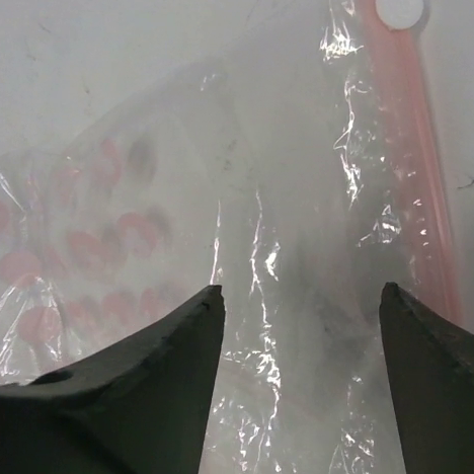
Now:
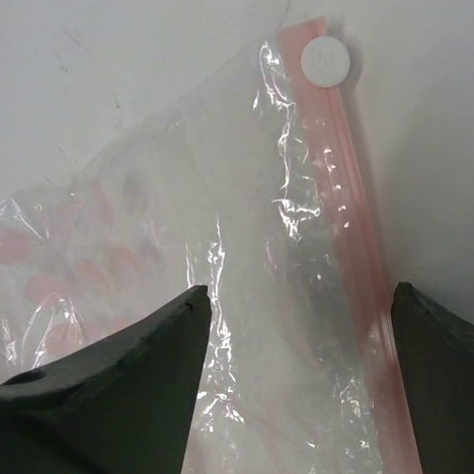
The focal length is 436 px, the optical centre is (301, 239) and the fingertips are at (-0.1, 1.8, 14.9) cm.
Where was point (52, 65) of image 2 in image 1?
[20, 52]
